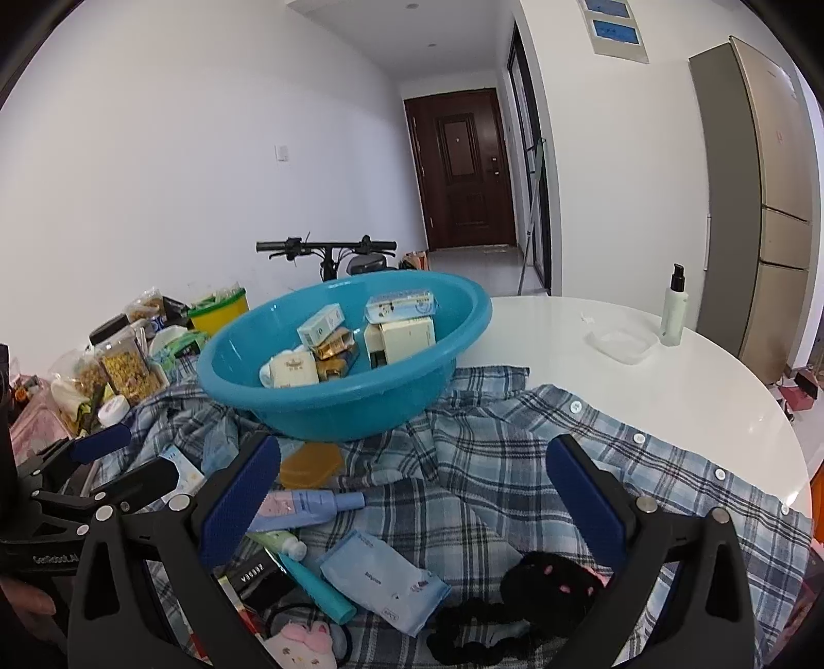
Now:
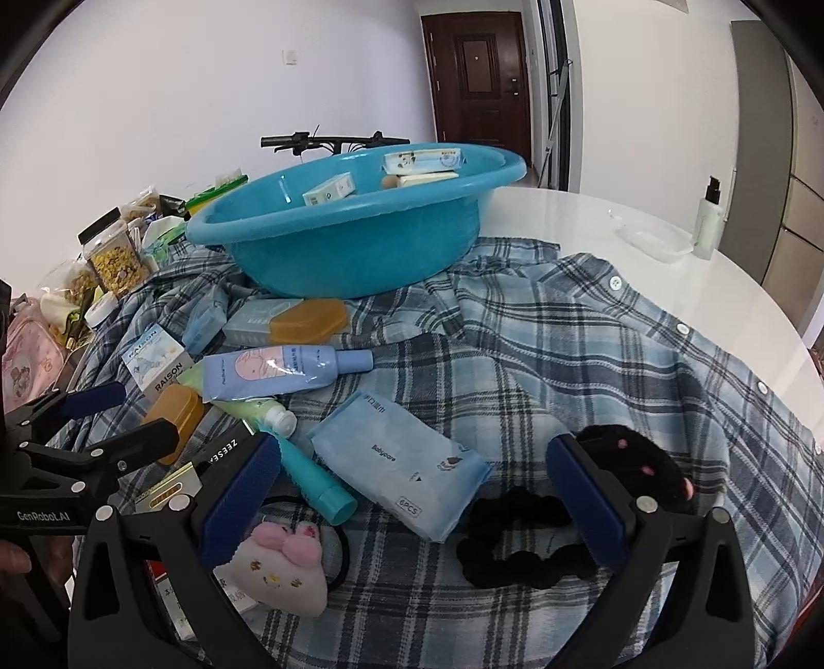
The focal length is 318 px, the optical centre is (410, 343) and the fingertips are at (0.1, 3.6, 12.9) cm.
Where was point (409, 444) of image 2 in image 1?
[391, 572]
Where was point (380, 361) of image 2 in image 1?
[370, 500]
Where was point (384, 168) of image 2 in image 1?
[367, 318]
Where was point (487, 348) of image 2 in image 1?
[455, 488]
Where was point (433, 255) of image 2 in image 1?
[413, 400]
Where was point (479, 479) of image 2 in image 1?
[440, 596]
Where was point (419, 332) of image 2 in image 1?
[401, 477]
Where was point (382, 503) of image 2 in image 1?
[373, 610]
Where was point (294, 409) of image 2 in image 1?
[304, 538]
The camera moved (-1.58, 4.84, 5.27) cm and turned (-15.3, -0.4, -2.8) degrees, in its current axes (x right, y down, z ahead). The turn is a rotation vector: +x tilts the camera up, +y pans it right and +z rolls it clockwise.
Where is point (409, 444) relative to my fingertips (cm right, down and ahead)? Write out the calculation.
Same point in image 1: (391, 572)
Lens distortion: too large to triangulate
Depth ≈ 13.6 cm
Right of the camera ≈ -0.1 cm
Down from the camera ≈ 4.5 cm
From the fingertips = (right, down, depth) − fingertips = (-0.1, 4.5, 13.6) − (0.1, 3.6, 12.9) = (-0.2, 0.9, 0.7) cm
Would the fingertips close on that exact spot? yes
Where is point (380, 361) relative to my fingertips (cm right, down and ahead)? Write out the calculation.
Same point in image 1: (370, 500)
Lens distortion: too large to triangulate
Depth ≈ 20.8 cm
Right of the camera = (x − centre x) × depth / focal length = (380 − 410) × 20.8 / 318 = -2.0 cm
Down from the camera = (y − centre y) × depth / focal length = (361 − 343) × 20.8 / 318 = 1.2 cm
From the fingertips = (right, down, depth) − fingertips = (-2.0, 1.2, 20.8) − (0.1, 3.6, 12.9) = (-2.1, -2.4, 7.9) cm
Would the fingertips close on that exact spot? no
